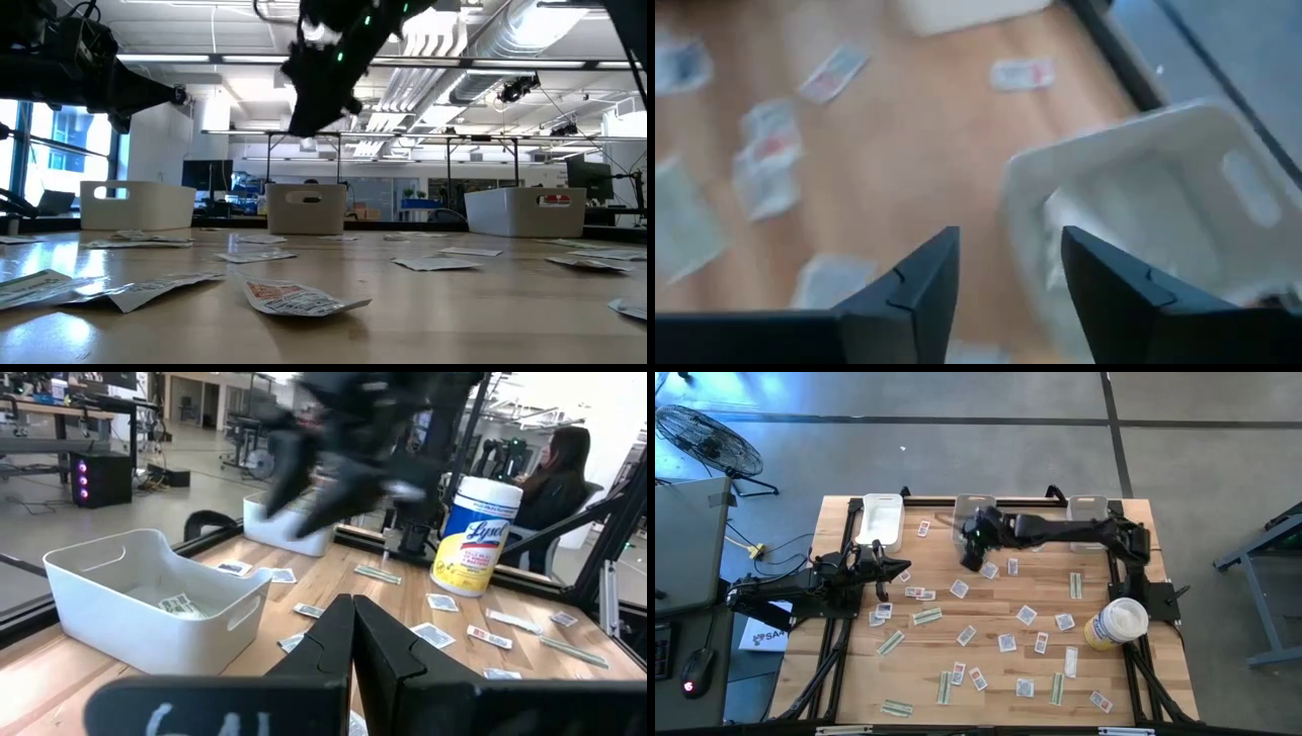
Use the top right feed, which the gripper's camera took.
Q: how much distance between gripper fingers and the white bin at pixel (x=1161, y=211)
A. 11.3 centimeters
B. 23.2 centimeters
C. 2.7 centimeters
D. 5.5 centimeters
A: B
